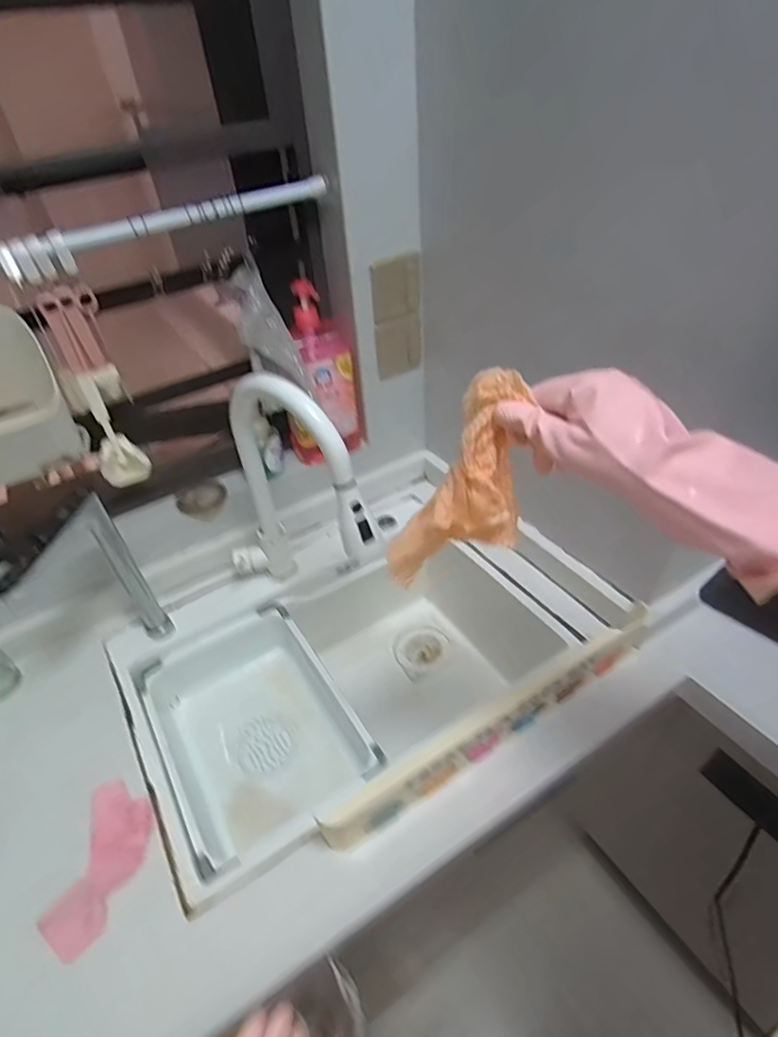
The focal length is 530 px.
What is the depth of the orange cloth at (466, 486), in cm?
45.8
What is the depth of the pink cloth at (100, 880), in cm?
60.5
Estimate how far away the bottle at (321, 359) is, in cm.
87.3
